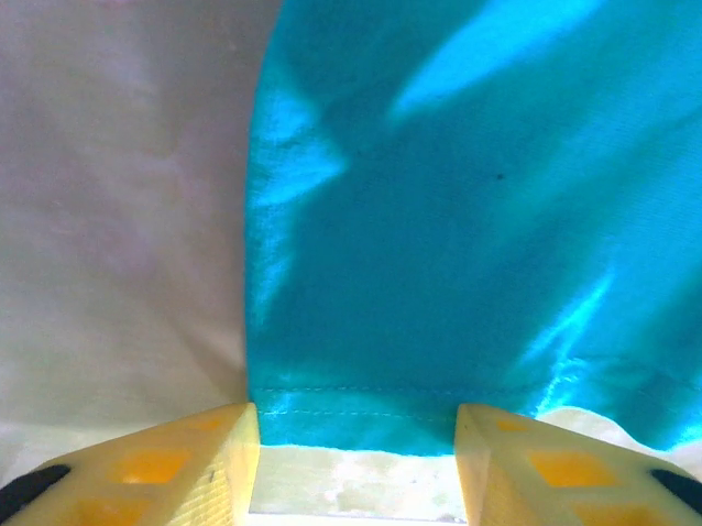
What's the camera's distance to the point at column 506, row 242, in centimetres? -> Roughly 7.7 cm
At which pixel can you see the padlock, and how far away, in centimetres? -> I can't see the padlock here.
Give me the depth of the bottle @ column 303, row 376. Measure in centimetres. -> I don't see the bottle anywhere in the frame.
